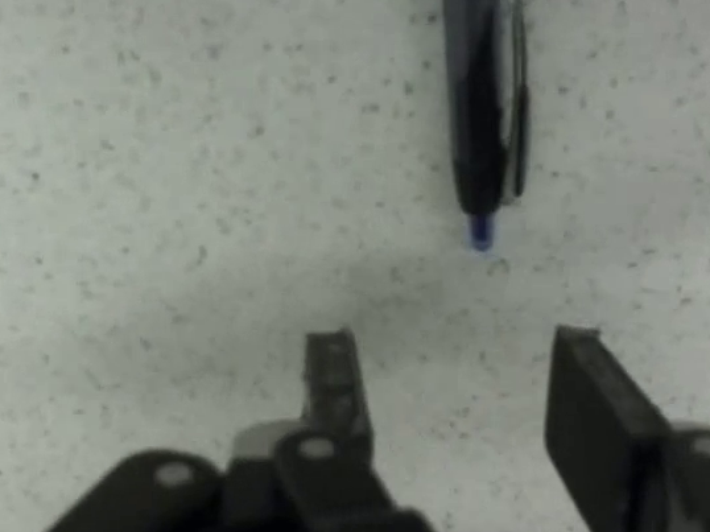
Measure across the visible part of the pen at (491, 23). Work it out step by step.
Physical span ≈ 1.5 cm
Endpoints: (445, 27), (523, 21)
Span in the image = √((523 - 445)² + (27 - 21)²) = 78 px
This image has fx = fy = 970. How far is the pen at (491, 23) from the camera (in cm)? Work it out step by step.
Depth = focal length · physical span / span in the image = 970 · 1.5 / 78 = 18.7 cm
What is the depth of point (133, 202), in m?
0.207
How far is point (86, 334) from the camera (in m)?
0.228
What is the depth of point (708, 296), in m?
0.213
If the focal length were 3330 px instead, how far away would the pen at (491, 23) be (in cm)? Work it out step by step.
Depth = focal length · physical span / span in the image = 3330 · 1.5 / 78 = 64.0 cm
